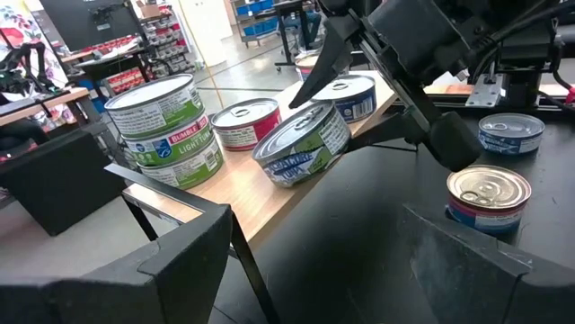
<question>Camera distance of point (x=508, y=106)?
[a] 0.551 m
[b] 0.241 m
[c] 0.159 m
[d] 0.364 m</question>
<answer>[a]</answer>
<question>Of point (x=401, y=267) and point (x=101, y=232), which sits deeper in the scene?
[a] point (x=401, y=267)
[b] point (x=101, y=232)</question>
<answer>[b]</answer>
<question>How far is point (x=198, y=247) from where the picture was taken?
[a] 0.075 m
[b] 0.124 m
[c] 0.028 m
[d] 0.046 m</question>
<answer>[a]</answer>
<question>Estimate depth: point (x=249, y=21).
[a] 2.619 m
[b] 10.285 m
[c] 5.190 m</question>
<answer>[c]</answer>
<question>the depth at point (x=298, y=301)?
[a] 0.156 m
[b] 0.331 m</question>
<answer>[b]</answer>
